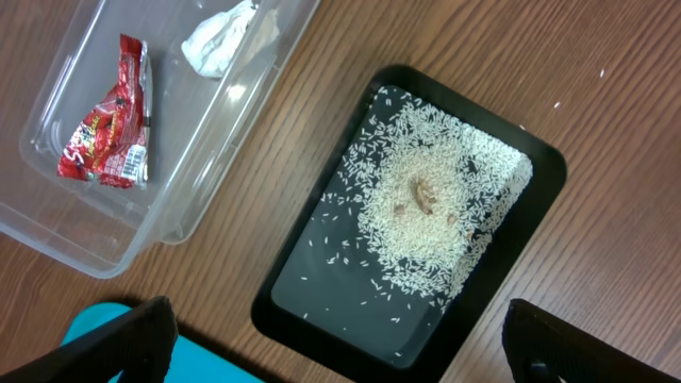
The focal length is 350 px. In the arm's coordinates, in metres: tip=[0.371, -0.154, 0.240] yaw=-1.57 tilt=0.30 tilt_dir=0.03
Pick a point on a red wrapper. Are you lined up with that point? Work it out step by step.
Red wrapper: at (104, 150)
Going straight down, the gripper lands at: (341, 193)
Gap right in the picture: about -0.209 m
Gap up in the picture: about 0.042 m
Picture right, in the arm's axes = (cos(yaw), sin(yaw)) = (cos(-1.57), sin(-1.57)) = (0.001, -1.000)
Picture up, in the arm's axes = (-sin(yaw), cos(yaw)) = (1.000, 0.001)
Move = gap right * picture right + gap up * picture up = -0.209 * (0.001, -1.000) + 0.042 * (1.000, 0.001) = (0.042, 0.209) m
New position = tip + move = (0.371, -0.154) + (0.042, 0.209) = (0.413, 0.055) m
Distance to move = sqrt(0.042^2 + 0.209^2) = 0.213 m
Lined up (within 0.02 m)? 0.213 >= 0.02, so no
